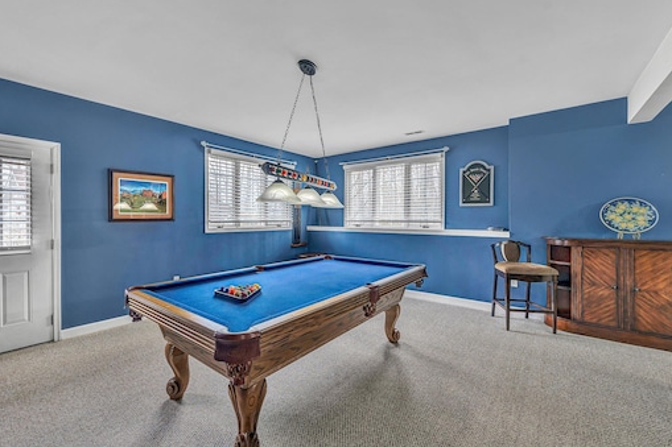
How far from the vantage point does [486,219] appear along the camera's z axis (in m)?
4.65

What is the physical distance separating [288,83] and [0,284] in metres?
3.30

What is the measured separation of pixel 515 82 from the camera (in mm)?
3156

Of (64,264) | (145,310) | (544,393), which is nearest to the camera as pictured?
(145,310)

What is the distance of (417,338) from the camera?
338 centimetres

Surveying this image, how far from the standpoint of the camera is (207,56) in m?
2.36

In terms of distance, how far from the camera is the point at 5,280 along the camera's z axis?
8.32 ft

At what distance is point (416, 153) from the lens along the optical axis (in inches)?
203

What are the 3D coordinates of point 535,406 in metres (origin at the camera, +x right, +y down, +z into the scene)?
(1.32, 1.24, 2.22)

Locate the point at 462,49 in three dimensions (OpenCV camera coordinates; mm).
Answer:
(950, -1343, 2485)

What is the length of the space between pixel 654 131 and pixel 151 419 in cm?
526

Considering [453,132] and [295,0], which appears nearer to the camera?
[295,0]

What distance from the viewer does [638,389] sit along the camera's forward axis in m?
2.52

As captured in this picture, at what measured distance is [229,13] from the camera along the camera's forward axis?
6.19 feet

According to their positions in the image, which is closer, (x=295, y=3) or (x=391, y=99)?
(x=295, y=3)

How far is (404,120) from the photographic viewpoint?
13.7 feet

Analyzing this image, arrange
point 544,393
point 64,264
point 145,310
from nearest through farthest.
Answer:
point 145,310 < point 544,393 < point 64,264

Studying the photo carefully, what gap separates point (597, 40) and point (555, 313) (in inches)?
104

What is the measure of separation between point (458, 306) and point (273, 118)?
3719mm

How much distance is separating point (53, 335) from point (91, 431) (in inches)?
72.8

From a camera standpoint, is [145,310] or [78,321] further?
[78,321]

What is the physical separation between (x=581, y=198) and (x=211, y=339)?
4307mm

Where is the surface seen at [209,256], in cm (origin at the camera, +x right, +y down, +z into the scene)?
(-190, 49, 432)
